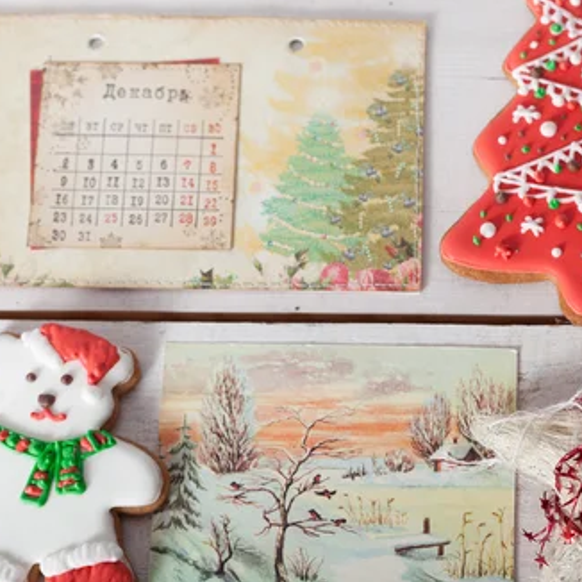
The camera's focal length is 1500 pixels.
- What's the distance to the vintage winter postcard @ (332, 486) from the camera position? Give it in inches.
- 24.1 inches.
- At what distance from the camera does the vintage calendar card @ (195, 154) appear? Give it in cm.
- 65.2 centimetres.
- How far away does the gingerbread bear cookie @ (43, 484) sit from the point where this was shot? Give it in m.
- 0.597 metres.
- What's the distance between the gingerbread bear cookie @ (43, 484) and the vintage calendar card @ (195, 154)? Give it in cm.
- 15.7 centimetres.
